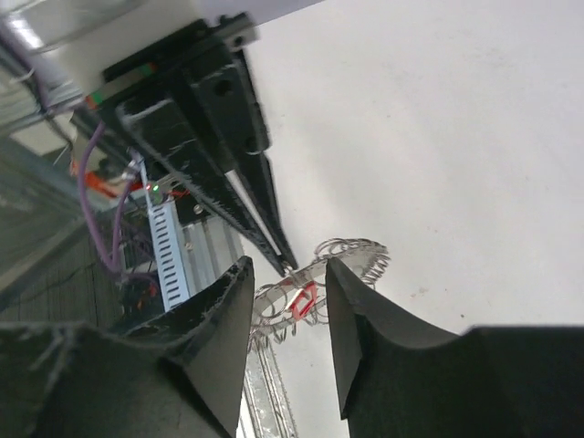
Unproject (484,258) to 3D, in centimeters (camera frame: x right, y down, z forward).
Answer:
(24.0, 4.7, 44.5)

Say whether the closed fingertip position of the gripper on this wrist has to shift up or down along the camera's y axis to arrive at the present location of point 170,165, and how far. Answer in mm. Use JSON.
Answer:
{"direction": "up", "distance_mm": 43}

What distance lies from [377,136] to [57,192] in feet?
2.523

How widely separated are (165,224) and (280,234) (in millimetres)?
388

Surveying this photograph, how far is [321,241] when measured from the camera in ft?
1.597

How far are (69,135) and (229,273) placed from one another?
760mm

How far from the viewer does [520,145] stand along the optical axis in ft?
1.615

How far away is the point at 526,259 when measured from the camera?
1.431 feet

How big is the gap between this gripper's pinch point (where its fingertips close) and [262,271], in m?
0.341

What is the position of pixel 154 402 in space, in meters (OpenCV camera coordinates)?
(-0.020, 0.027, 0.052)

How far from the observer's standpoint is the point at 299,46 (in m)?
0.624

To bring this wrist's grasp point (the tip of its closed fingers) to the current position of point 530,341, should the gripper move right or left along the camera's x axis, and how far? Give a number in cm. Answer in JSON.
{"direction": "right", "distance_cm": 2.4}

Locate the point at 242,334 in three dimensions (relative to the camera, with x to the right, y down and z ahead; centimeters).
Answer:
(-1.6, 3.6, 11.4)

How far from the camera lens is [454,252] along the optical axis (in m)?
0.453

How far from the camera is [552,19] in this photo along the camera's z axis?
561 millimetres

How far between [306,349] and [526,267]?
0.952 feet

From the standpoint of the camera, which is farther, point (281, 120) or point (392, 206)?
point (281, 120)

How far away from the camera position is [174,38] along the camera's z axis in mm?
139

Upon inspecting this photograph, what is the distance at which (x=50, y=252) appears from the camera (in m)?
0.789

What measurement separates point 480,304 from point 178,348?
45.1cm

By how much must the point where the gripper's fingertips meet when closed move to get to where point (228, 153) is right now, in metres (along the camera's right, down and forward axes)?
(-0.030, -0.050, 0.021)

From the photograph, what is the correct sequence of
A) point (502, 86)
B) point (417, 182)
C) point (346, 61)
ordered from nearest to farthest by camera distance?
1. point (417, 182)
2. point (502, 86)
3. point (346, 61)

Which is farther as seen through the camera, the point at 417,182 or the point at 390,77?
the point at 390,77

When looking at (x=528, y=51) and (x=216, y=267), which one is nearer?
(x=216, y=267)

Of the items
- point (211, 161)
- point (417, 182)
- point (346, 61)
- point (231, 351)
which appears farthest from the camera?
point (346, 61)

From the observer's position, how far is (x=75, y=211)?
0.917m

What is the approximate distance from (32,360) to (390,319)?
0.070 metres
